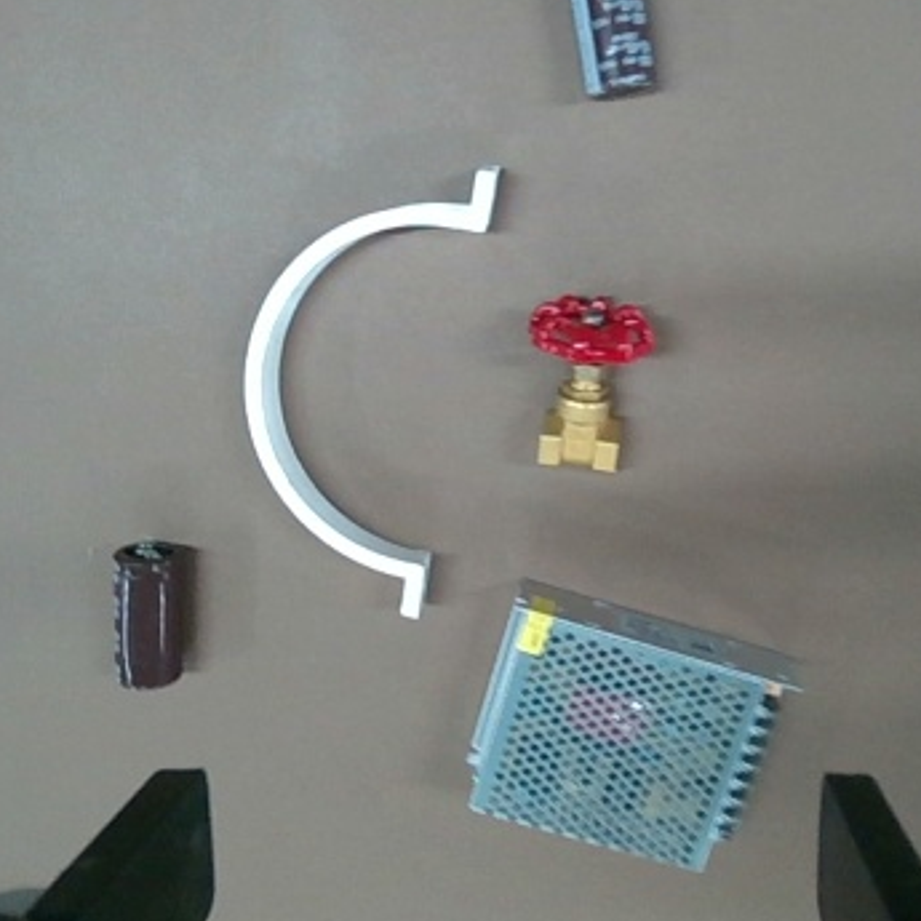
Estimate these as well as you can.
Sliding the capacitor over to the red valve would move it in the image in this vertical direction: up.
Left/right direction to push the capacitor to the red valve: right.
Toward the red valve at column 588, row 372, the metal box at column 626, row 730 needs a camera-frame move of 1.7 centimetres left, 15.7 centimetres up and 2.4 centimetres back.
